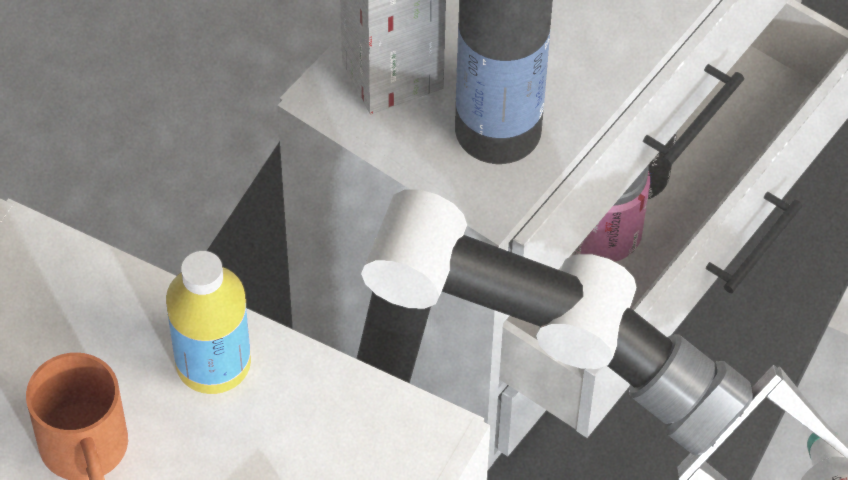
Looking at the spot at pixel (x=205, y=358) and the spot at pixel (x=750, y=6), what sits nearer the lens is the spot at pixel (x=205, y=358).
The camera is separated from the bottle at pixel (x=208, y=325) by 6.2 feet.
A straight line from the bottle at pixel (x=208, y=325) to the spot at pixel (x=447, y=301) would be 1.4 feet long.
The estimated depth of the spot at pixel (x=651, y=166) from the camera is 8.0 feet.
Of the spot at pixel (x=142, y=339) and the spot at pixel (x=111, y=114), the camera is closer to the spot at pixel (x=142, y=339).
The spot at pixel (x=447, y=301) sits 7.5 feet from the camera.
